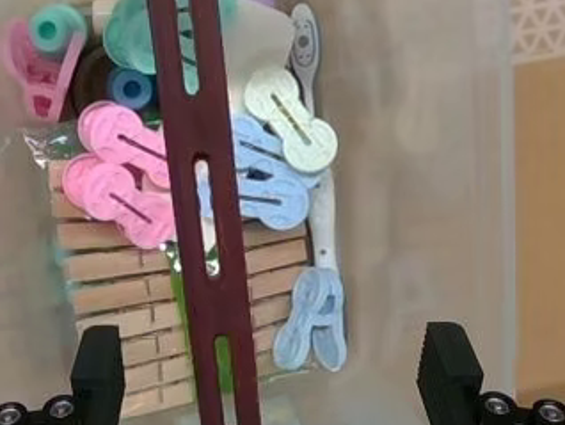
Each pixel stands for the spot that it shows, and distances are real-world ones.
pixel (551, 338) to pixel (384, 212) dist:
5.1 in
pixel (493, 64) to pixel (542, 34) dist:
7.2 in
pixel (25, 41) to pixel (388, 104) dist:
7.2 in
